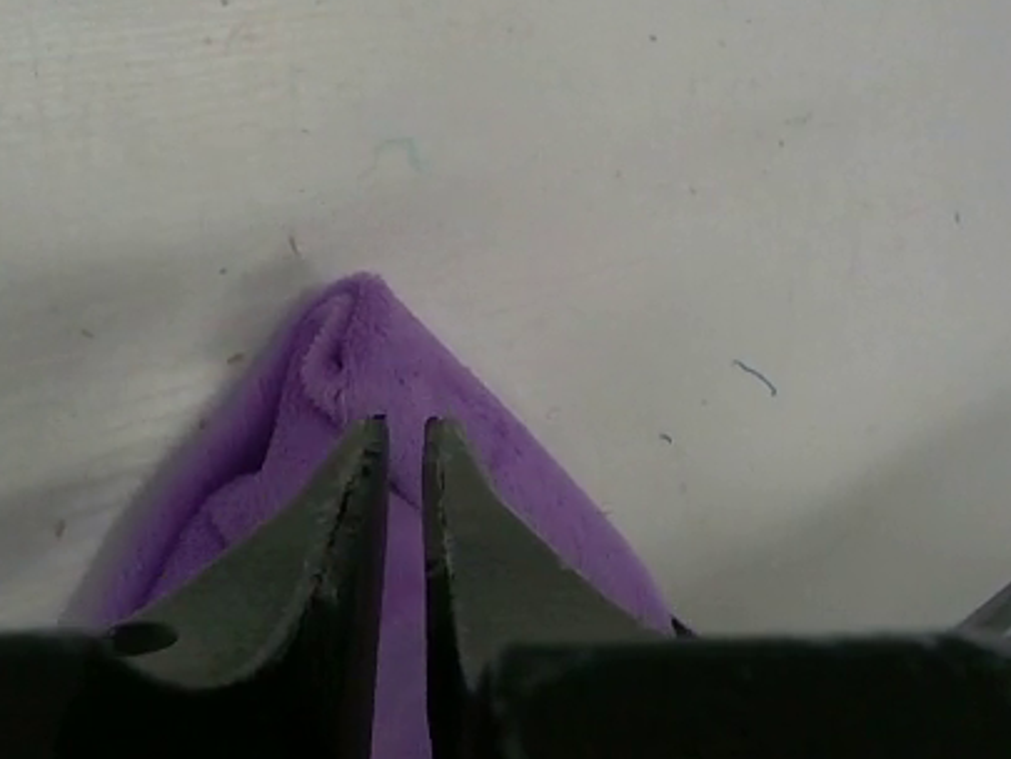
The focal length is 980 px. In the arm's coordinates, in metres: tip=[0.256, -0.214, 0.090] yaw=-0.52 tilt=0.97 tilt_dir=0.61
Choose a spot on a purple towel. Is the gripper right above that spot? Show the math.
Purple towel: pixel (355, 358)
Going straight down, the gripper lands at: (223, 376)
Offset right in the picture ≈ 0.028 m
Offset up in the picture ≈ 0.003 m
Picture right, in the arm's axes = (cos(yaw), sin(yaw)) = (cos(-0.52), sin(-0.52)) = (0.868, -0.497)
Picture up, in the arm's axes = (-sin(yaw), cos(yaw)) = (0.497, 0.868)
Move = offset right · picture right + offset up · picture up = 0.028 · (0.868, -0.497) + 0.003 · (0.497, 0.868) = (0.026, -0.011) m
Target = tip + move = (0.256, -0.214) + (0.026, -0.011) = (0.282, -0.225) m
Length of the move = √(0.026² + (-0.011)²) = 0.028 m
Lined up (within 0.02 m)? 0.028 ≥ 0.02, so no
